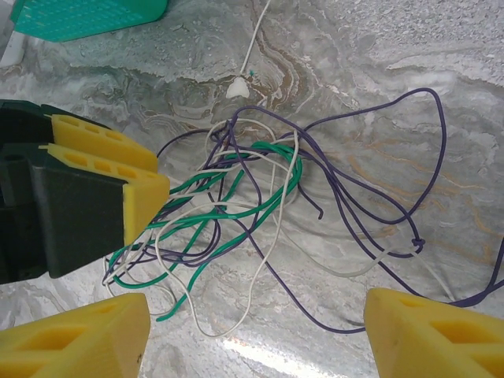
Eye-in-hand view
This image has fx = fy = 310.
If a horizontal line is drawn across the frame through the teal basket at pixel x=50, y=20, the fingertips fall below it.
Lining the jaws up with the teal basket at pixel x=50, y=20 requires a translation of 202 millimeters to the left and 95 millimeters up.
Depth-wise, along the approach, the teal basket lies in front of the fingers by 278 millimeters.
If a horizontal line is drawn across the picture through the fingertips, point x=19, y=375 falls below it.
